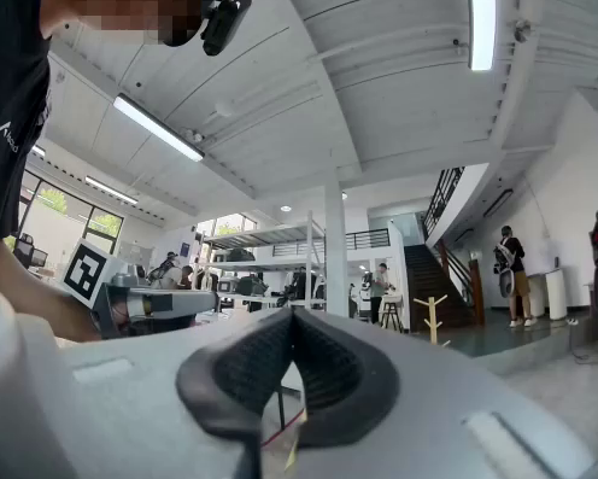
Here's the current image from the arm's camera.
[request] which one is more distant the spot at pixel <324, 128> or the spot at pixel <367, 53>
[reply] the spot at pixel <324, 128>
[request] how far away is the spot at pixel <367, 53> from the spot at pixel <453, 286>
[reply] 5.78 m
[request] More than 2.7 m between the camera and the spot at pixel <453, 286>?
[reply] yes
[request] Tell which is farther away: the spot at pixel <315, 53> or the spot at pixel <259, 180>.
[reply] the spot at pixel <259, 180>
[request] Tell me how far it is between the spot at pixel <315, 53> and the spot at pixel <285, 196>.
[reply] 2.30 m
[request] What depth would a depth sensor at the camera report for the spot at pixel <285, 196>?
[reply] 3.19 m
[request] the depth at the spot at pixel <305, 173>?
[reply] 2.97 m
